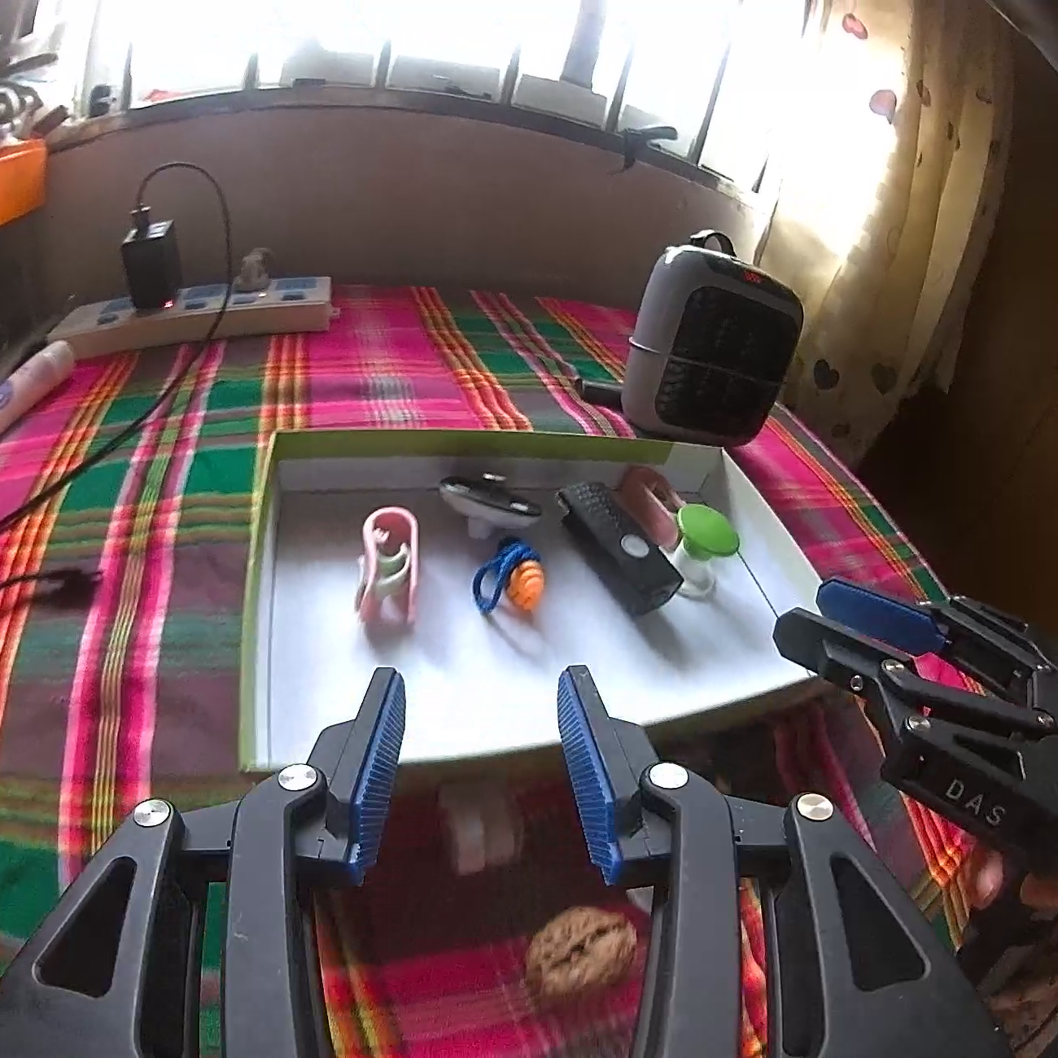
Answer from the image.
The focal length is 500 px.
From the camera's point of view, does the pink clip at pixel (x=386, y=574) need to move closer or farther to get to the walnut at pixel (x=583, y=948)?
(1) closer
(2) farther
1
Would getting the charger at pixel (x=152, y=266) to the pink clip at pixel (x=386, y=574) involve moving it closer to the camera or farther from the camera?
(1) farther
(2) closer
2
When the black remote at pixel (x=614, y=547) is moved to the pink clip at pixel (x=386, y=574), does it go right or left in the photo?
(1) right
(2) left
2
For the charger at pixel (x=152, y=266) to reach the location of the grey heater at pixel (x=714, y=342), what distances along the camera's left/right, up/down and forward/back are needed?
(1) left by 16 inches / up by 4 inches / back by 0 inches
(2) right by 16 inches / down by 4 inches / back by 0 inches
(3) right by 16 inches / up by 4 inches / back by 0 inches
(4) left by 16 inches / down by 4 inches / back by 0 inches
2
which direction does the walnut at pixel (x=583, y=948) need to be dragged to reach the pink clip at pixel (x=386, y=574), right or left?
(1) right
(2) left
2
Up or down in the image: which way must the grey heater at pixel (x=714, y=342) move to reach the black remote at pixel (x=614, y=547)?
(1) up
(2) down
2
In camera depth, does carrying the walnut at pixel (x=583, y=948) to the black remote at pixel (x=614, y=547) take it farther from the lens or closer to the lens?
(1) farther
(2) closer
1
